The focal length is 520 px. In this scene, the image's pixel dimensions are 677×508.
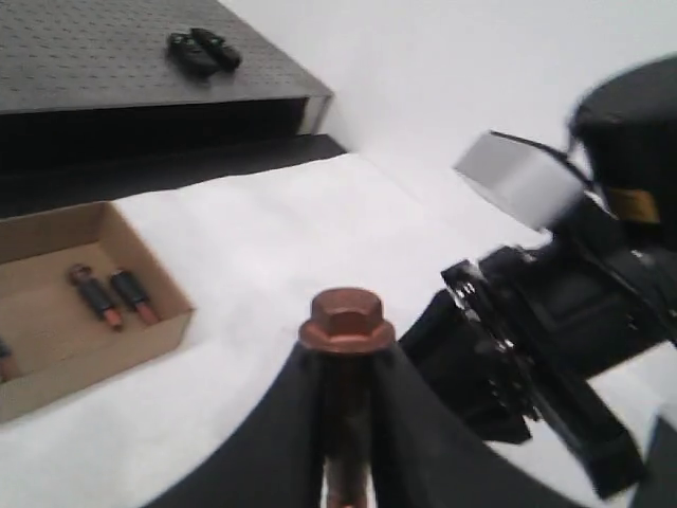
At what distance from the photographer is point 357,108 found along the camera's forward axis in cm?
88.6

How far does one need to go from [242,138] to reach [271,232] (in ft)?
0.669

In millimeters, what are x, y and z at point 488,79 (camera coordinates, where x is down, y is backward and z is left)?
(-206, -715, -203)

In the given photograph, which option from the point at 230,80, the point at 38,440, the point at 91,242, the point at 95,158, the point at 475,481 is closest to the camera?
the point at 475,481

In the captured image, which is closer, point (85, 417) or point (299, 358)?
point (299, 358)

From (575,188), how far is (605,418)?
9.8 cm

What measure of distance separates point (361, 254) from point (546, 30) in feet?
1.170

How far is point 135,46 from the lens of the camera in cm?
74.2

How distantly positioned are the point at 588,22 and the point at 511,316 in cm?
50.3

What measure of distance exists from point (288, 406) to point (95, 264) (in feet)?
1.515

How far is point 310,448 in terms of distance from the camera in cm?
8.1

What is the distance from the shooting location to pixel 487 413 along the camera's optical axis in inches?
10.52

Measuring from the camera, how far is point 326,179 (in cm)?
72.5

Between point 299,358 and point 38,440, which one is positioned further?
point 38,440

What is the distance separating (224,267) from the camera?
539 millimetres

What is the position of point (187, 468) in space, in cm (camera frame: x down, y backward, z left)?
(16.9, -37.7, 10.8)

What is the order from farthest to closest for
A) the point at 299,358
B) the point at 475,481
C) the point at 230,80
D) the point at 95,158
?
1. the point at 230,80
2. the point at 95,158
3. the point at 299,358
4. the point at 475,481

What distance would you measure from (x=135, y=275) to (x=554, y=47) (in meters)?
0.547

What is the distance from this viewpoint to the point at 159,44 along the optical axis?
766mm

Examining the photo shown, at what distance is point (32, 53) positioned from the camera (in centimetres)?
64.4

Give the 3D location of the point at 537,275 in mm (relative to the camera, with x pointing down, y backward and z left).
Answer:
(21, -254, -96)

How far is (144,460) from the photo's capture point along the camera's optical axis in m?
0.372

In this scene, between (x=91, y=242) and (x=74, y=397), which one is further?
(x=91, y=242)
